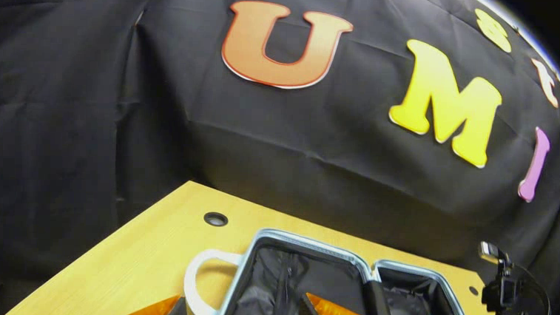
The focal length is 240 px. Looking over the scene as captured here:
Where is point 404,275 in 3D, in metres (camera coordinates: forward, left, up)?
(0.373, -0.262, -0.248)

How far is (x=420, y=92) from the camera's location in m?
0.487

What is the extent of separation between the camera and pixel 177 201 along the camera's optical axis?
18.71 inches

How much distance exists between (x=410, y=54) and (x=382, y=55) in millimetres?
81

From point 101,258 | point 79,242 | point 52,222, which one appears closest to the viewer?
point 101,258

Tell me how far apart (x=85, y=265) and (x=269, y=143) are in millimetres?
464

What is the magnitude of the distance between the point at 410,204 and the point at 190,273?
1.757ft

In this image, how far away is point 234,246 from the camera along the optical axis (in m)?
0.381

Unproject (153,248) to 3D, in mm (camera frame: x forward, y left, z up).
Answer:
(301, 195, -153)

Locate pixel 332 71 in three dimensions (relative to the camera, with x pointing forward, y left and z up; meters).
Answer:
(0.519, -0.126, 0.234)

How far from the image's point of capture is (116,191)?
23.42 inches

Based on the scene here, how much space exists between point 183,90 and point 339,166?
1.441 feet

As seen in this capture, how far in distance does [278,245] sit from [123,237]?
256 mm

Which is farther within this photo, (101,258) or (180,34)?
(180,34)

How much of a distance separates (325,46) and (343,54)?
47 millimetres

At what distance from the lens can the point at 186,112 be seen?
56.3 cm

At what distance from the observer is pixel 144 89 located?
552 mm

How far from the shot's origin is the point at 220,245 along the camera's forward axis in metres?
0.371

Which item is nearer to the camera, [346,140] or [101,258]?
[101,258]

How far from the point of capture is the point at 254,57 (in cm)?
53.4

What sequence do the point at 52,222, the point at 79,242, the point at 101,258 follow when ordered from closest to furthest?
the point at 101,258, the point at 52,222, the point at 79,242

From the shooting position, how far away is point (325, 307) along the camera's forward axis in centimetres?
10.8

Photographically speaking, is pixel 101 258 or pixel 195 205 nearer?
pixel 101 258
